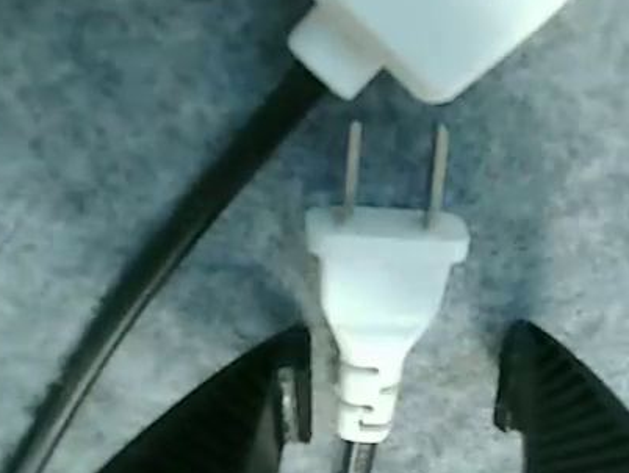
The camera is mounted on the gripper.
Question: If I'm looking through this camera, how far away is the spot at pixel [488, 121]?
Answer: Somewhere near 11.3 centimetres.

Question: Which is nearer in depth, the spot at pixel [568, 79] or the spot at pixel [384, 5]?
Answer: The spot at pixel [384, 5].

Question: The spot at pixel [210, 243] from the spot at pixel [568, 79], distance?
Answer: It's about 6.5 centimetres.

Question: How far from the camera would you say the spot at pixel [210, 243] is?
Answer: I'd say 12.1 centimetres.

